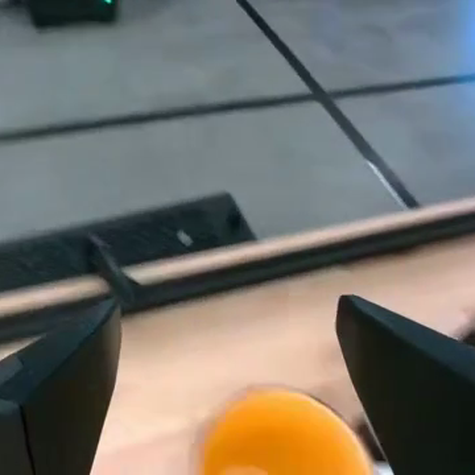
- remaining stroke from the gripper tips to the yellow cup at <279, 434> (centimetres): 7.6
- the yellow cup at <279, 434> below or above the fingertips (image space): below
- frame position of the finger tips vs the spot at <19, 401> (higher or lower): higher
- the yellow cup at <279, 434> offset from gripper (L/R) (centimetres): right 3.7
